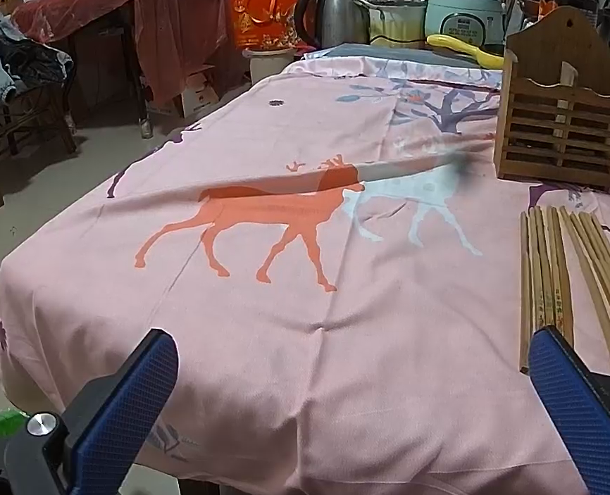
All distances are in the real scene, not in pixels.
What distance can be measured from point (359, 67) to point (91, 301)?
2.166 feet

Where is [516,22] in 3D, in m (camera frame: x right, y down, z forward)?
(0.566, -0.608, 0.960)

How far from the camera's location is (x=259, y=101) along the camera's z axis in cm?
67.1

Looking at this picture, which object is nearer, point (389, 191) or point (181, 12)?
point (389, 191)

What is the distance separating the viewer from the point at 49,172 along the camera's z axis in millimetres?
1740

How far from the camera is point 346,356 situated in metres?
0.27

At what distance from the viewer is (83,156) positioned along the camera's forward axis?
1.85 metres

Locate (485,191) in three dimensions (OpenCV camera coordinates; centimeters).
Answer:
(18.6, -5.7, 41.8)

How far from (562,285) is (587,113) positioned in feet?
0.68

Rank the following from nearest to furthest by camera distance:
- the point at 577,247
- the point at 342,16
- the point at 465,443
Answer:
1. the point at 465,443
2. the point at 577,247
3. the point at 342,16

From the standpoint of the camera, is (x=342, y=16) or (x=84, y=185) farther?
(x=84, y=185)

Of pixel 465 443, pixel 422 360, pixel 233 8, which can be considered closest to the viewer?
pixel 465 443

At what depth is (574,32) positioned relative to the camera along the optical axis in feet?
1.22

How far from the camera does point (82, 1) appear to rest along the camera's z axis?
4.748 ft

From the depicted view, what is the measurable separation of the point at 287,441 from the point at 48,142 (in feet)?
7.73

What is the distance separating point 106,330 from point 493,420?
0.885 feet

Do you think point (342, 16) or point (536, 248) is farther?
point (342, 16)

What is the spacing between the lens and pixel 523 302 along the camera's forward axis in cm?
29.2

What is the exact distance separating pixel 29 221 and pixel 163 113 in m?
0.91

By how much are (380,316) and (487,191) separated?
21.1 centimetres

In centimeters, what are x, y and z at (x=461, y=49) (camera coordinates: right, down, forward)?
(36.0, -46.2, 88.9)

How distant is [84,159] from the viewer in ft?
5.97

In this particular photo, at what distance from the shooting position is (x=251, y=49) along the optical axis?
211.3 cm
